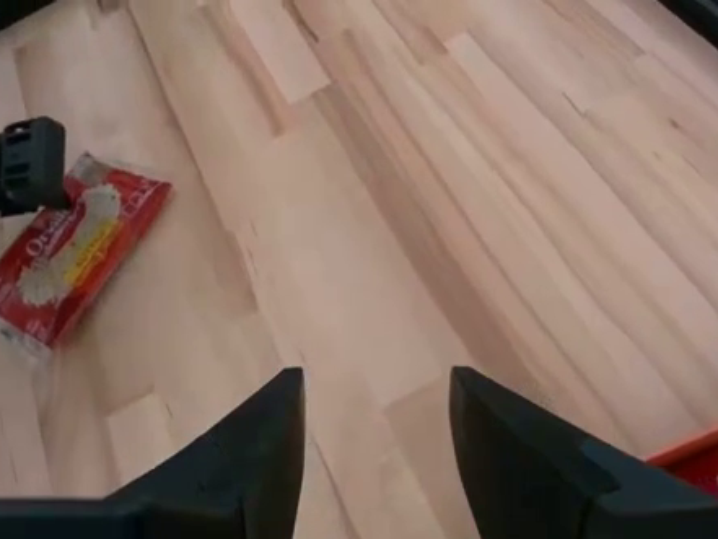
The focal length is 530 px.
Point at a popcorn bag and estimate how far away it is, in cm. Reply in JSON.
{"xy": [38, 287], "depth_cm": 41.5}
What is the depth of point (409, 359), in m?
0.346
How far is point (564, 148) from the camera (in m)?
0.385
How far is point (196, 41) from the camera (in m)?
0.524
